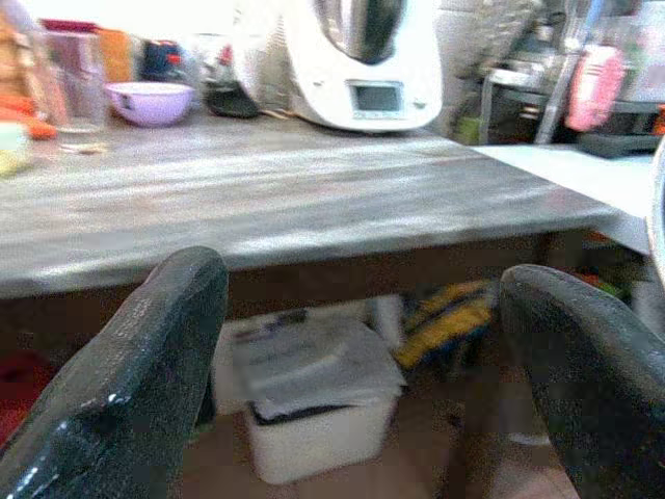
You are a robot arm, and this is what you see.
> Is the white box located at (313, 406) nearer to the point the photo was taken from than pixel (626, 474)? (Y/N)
N.
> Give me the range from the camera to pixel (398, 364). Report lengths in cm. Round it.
Approx. 102 cm.
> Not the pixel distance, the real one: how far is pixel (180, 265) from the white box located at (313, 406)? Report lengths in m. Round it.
Approx. 0.77 m.
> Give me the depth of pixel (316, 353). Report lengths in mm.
Approx. 863 mm.
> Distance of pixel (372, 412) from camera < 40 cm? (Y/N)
N.
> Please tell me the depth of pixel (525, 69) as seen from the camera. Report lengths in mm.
Approx. 872 mm.
